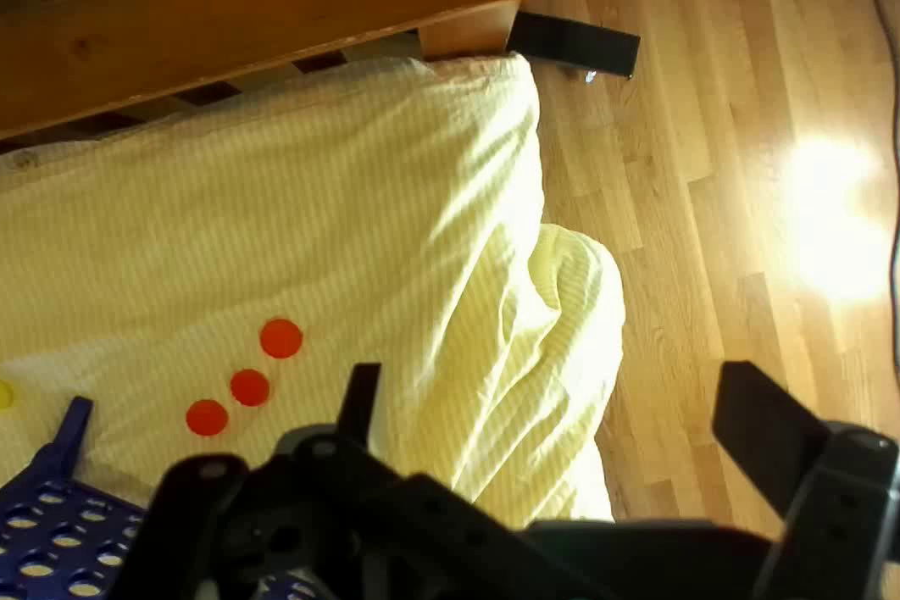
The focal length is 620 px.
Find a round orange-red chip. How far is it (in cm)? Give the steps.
Pixel: (206, 416)
Edge pixels: (186, 417), (227, 417)
Size in pixels = 227 - 186 = 41 px
True size: about 3.5 cm
Distance from the camera = focal length * true size / size in pixels = 620 * 3.5 / 41 = 52.9 cm
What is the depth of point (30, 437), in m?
0.53
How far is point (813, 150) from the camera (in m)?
1.25
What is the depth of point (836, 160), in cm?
125.3
